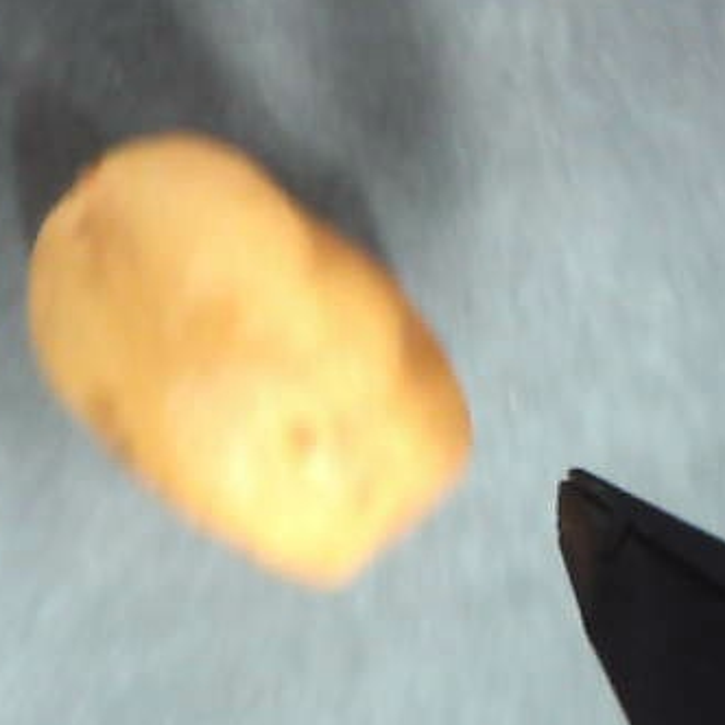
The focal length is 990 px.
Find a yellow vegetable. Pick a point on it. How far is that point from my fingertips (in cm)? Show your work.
Where the fingertips would meet: at (227, 507), depth ≈ 13.3 cm
Yellow vegetable: at (258, 370), depth ≈ 17.0 cm
Forward = object depth - fingertip depth = 17.0 - 13.3 = 3.7 cm
Right of the fingertips ≈ 0.5 cm
Down from the fingertips ≈ -1.6 cm
Distance = √(forward² + right² + down²) = √(3.7² + 0.5² + (-1.6)²) = 4.1 cm
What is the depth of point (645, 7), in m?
0.247
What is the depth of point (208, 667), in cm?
22.4
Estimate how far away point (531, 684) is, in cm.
24.4
